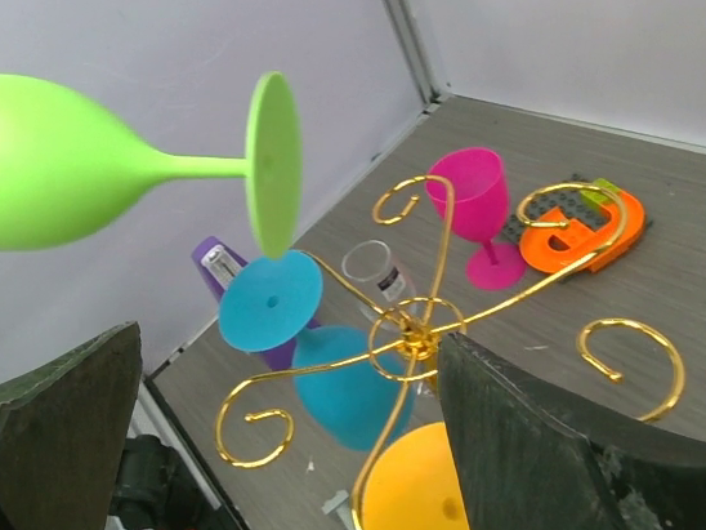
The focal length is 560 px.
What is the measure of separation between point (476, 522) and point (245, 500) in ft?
1.991

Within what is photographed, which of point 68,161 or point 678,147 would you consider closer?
point 68,161

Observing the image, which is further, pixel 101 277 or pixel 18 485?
pixel 101 277

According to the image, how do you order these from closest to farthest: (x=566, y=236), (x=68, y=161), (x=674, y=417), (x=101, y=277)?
(x=68, y=161)
(x=674, y=417)
(x=566, y=236)
(x=101, y=277)

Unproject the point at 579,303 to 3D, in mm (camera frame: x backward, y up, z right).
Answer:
(-659, -44, 254)

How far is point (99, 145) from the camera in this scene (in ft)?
0.711

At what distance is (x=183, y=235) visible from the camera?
87.5 centimetres

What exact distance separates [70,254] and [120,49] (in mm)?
295

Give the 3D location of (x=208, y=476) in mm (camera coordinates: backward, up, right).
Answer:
(-704, -276, -190)

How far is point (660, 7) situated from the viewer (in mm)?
659

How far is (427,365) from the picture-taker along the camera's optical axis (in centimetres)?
32.5

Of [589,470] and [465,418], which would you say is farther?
[465,418]

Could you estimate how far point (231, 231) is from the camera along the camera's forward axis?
36.57 inches

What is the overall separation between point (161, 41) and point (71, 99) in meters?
0.588

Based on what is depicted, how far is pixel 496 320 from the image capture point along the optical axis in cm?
68.8

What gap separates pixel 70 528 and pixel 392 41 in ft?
3.268

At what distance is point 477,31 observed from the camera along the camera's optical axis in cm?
88.2

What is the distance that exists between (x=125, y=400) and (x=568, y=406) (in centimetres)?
9.8

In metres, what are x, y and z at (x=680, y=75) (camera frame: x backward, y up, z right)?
(-0.700, 0.223, 0.384)

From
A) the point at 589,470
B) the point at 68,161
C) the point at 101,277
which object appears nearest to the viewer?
the point at 589,470

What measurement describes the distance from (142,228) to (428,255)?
43.0cm

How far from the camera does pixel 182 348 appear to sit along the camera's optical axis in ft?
2.975

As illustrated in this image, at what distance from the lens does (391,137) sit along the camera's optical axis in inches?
42.30
